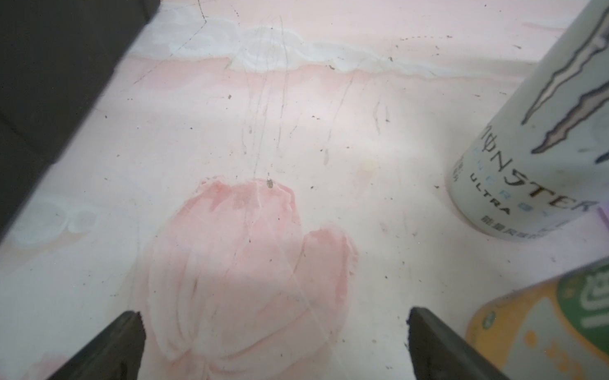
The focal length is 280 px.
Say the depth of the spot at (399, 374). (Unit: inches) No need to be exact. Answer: 5 inches.
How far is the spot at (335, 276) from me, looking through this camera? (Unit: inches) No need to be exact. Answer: 6 inches.
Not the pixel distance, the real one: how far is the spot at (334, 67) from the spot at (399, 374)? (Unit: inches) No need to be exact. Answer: 8 inches.
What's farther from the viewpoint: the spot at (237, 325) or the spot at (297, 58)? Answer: The spot at (297, 58).
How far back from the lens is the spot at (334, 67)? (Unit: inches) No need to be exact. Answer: 10 inches.
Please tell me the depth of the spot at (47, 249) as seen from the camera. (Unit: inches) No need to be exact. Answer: 6 inches.
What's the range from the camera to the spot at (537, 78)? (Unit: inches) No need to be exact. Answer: 5 inches.
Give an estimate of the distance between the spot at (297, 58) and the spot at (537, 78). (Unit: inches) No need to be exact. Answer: 7 inches.
